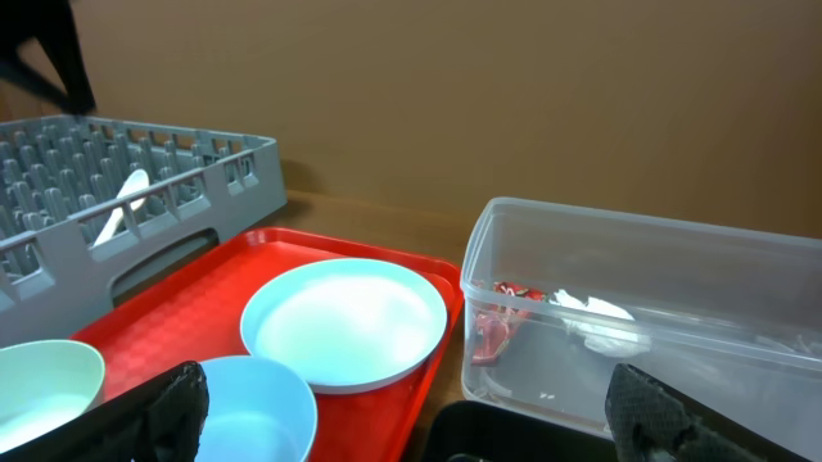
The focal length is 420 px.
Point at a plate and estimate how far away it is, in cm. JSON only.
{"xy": [347, 318], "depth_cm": 39.9}
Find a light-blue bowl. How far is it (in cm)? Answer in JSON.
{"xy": [261, 421], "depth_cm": 28.5}
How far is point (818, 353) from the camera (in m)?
0.358
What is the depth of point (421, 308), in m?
0.408
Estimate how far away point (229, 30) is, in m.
0.637
